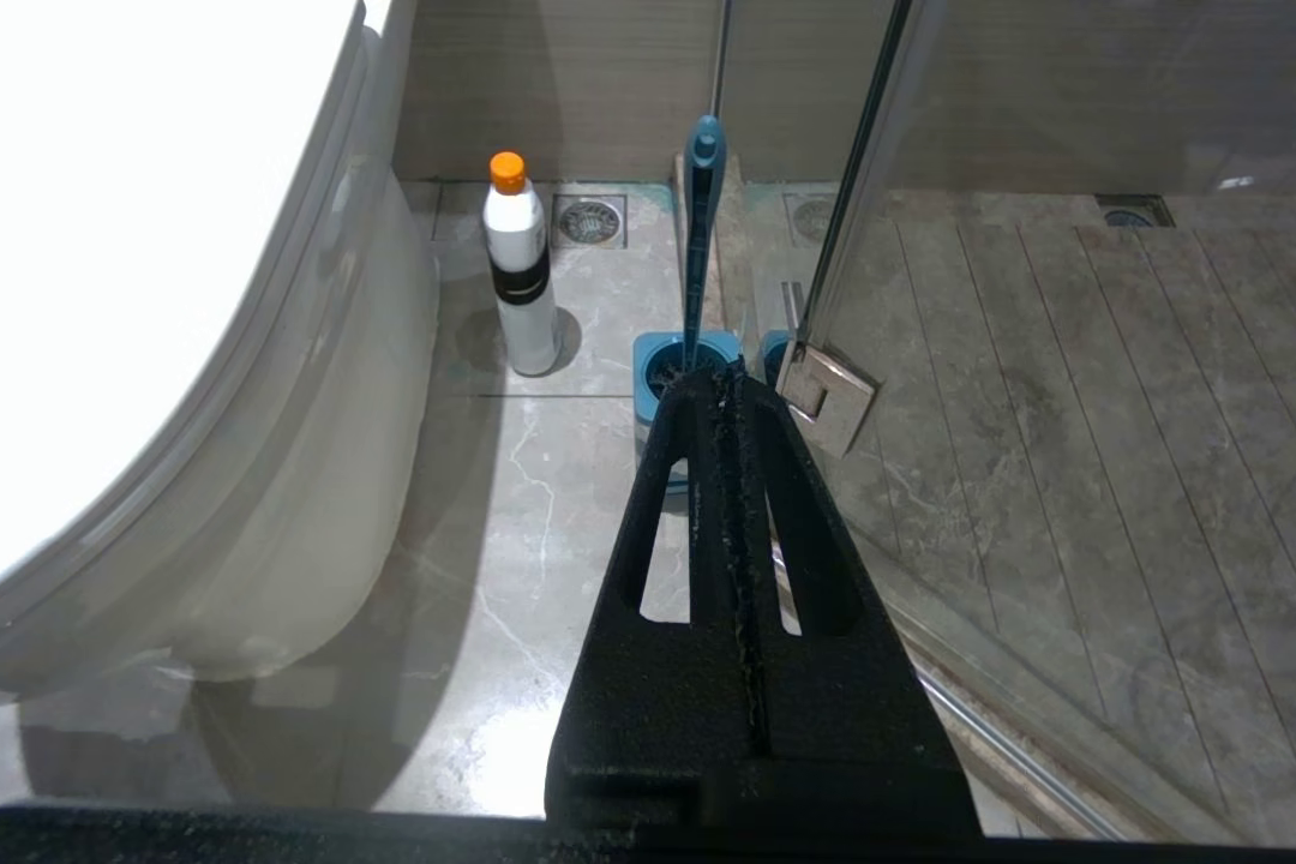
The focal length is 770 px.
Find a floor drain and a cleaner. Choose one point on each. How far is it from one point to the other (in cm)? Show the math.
Floor drain: pixel (588, 220), depth ≈ 93.8 cm
Cleaner: pixel (514, 211), depth ≈ 66.8 cm
Gap across the image ≈ 8.1 cm
Depth gap = 93.8 - 66.8 = 27.0 cm
Distance = √(gap across the image² + depth gap²) = √(8.1² + 27.0²) = 28.2 cm
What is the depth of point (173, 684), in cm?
69.1
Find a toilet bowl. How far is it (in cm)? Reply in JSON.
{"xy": [151, 403], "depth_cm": 34.2}
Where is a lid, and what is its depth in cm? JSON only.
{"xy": [82, 169], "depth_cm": 43.8}
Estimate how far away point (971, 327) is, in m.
0.40
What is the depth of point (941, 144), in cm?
34.0
